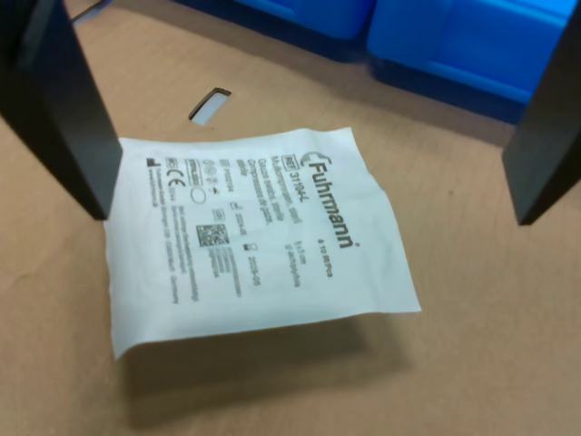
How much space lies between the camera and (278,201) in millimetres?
169

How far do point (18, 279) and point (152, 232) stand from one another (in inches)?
2.02

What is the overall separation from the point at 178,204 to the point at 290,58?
14.0 cm

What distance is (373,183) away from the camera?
0.180 metres

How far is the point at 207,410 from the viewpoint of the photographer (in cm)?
15.4

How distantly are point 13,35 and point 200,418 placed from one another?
0.109 meters

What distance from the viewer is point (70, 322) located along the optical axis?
16.6 centimetres

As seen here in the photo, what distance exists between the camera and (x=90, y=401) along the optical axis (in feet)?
0.497

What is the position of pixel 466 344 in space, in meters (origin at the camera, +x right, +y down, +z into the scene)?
(0.056, 0.041, 0.181)

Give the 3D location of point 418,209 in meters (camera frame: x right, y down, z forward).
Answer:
(0.049, -0.003, 0.220)

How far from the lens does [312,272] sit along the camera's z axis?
0.154 meters

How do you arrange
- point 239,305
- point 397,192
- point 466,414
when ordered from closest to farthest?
point 239,305
point 466,414
point 397,192

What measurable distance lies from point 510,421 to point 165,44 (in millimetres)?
213

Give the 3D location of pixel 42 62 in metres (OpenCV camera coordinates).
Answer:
(-0.037, -0.023, 0.085)

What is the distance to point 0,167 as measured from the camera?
201 millimetres

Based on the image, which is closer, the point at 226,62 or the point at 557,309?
the point at 557,309

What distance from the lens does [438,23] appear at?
0.765 feet

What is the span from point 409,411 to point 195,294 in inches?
2.83

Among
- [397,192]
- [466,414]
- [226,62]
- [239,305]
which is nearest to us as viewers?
[239,305]

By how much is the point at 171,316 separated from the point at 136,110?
4.77 inches

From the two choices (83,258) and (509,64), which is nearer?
(83,258)

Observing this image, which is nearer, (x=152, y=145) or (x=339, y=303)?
(x=339, y=303)

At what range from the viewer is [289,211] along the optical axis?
0.166m
